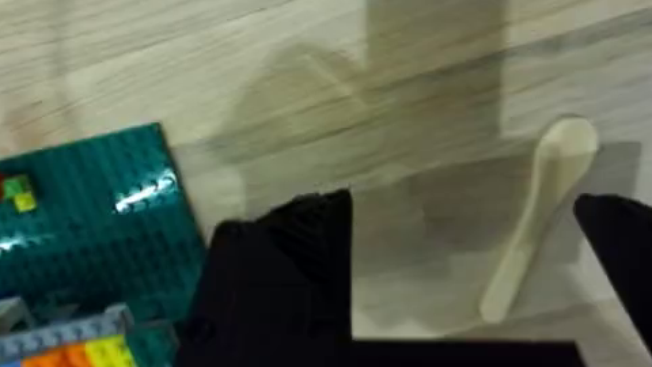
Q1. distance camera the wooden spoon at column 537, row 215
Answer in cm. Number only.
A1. 23.1

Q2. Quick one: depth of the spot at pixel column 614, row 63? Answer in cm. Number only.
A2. 20.4

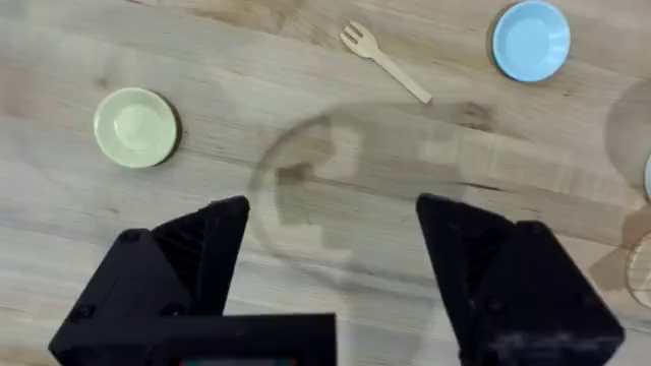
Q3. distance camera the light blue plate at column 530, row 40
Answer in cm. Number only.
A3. 38.5

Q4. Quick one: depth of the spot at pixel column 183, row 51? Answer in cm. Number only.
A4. 37.2

